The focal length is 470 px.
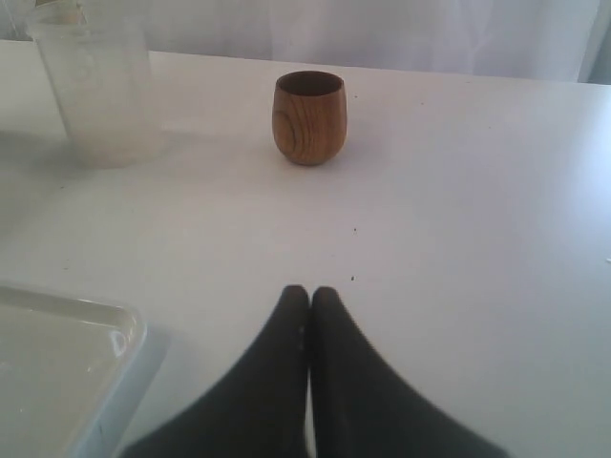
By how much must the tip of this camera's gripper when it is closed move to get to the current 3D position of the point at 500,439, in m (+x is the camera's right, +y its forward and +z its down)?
(0.109, 0.146, 0.095)

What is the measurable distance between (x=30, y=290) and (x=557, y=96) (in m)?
0.667

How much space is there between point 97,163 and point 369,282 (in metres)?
0.327

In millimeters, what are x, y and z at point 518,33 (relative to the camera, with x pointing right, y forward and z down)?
(326, 721, -268)

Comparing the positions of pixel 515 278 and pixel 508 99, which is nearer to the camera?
pixel 515 278

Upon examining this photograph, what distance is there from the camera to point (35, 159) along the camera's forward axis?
1.735 feet

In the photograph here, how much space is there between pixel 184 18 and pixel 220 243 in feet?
1.831

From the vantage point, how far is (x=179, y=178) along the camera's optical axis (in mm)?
494

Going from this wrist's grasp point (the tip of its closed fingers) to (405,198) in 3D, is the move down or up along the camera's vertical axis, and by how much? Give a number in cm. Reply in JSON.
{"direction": "up", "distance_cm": 4.5}

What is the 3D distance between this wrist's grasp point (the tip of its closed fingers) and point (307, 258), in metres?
0.269

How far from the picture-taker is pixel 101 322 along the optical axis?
1.078 ft

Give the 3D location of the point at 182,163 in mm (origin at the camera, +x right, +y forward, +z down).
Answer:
(-133, 518, -51)

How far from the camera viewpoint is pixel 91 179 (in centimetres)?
49.5

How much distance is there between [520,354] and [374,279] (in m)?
0.112

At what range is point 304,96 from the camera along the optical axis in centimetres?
47.6

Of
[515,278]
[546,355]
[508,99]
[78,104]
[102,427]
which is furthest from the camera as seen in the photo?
[508,99]

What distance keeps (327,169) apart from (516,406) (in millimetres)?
291

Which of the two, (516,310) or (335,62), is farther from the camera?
(335,62)

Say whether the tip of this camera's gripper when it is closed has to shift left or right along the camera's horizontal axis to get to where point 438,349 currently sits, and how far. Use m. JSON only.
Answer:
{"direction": "right", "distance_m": 0.088}

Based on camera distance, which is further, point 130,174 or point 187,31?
point 187,31

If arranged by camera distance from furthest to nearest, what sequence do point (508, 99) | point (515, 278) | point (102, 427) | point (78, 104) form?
1. point (508, 99)
2. point (78, 104)
3. point (515, 278)
4. point (102, 427)

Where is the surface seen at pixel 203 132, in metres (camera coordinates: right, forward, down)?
(-0.123, 0.578, -0.096)

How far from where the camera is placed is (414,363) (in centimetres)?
30.5

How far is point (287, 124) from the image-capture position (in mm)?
480

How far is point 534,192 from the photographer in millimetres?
465

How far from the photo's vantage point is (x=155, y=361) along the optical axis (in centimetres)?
31.1

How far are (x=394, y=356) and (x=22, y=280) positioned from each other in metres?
0.294
